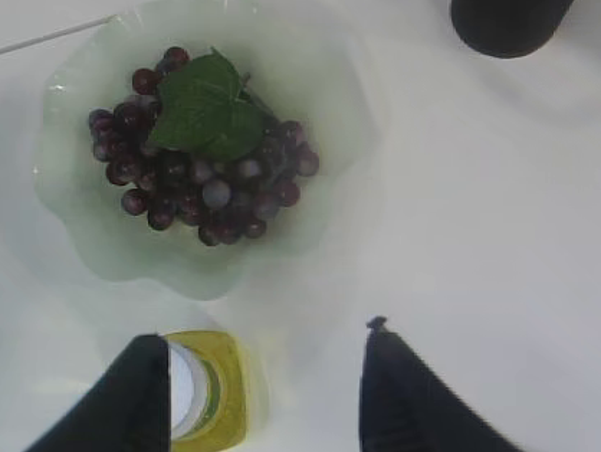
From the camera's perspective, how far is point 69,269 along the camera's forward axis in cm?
50.9

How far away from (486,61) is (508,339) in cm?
20.6

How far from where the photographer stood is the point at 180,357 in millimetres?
288

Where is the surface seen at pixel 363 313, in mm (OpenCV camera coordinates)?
(43, 60, 493)

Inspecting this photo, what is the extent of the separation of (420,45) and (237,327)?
0.835ft

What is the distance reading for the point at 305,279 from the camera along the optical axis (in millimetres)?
501

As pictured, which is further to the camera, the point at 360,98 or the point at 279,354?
the point at 360,98

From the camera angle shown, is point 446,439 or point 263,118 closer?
point 446,439

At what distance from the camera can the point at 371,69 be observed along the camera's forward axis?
1.779 ft

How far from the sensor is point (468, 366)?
481 mm

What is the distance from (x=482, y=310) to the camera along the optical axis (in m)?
0.491

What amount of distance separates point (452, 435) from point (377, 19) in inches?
19.83

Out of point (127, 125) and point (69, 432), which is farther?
point (127, 125)

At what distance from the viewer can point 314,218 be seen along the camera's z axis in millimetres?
491

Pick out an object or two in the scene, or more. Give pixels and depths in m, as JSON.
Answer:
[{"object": "bottle", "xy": [209, 386], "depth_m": 0.306}, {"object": "plate", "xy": [71, 114], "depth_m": 0.499}]

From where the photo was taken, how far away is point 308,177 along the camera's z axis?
49.0 centimetres

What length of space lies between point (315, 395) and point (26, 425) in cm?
19.9

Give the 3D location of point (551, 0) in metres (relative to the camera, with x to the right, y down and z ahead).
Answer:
(0.161, -0.145, 0.466)
